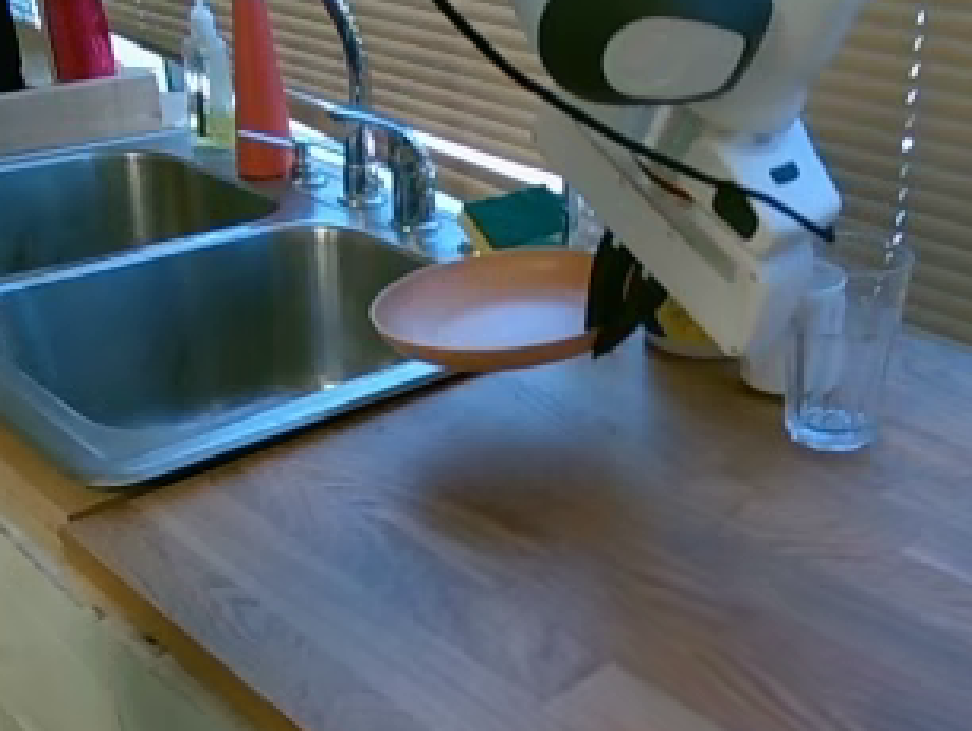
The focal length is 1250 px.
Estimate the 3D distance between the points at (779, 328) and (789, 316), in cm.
0.9
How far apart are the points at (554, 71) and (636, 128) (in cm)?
10.6
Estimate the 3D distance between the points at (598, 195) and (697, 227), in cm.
7.6
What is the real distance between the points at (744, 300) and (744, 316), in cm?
0.9
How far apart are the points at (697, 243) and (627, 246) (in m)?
0.06
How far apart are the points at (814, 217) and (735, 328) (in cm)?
7.8
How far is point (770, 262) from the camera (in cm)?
66.7
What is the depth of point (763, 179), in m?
0.65
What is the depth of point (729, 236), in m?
0.67
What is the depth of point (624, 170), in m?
0.72
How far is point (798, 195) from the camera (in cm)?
66.0
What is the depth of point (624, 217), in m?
0.73
